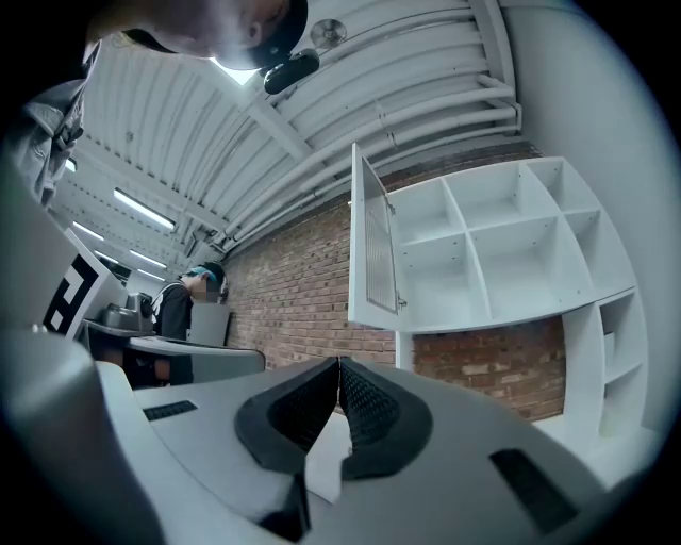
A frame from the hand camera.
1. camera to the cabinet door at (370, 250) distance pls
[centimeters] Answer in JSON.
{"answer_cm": 39.2}
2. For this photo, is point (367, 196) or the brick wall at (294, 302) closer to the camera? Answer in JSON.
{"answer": "point (367, 196)"}
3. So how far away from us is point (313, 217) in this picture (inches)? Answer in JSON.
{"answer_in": 63.6}
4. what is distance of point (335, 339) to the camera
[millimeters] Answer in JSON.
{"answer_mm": 968}
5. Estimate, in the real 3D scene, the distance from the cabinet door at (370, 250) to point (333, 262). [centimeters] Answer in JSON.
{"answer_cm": 83.2}
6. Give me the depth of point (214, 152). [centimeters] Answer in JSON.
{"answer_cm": 128.2}
